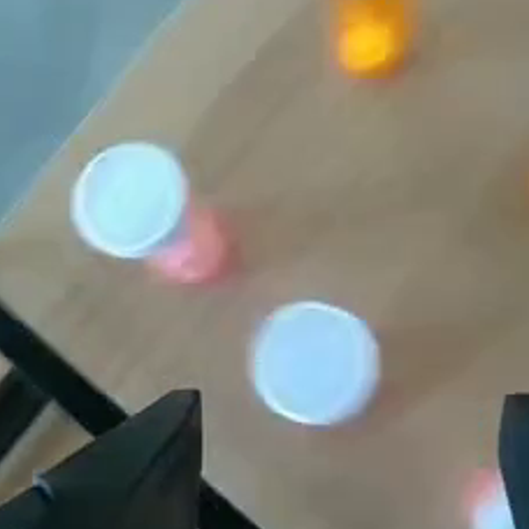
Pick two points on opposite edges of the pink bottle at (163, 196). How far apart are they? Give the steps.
Real span: about 2.4 cm
Edge pixels: (137, 259), (178, 160)
Span in the image = sqrt((178 - 137)^2 + (259 - 160)^2) = 107 px
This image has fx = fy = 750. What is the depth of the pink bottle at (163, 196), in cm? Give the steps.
Distance = focal length * real span / span in the image = 750 * 2.4 / 107 = 16.8 cm
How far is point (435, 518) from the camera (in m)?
0.213
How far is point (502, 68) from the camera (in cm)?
22.8
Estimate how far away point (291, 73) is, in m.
0.237
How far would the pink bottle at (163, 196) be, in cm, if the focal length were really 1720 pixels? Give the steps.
Distance = focal length * real span / span in the image = 1720 * 2.4 / 107 = 38.6 cm
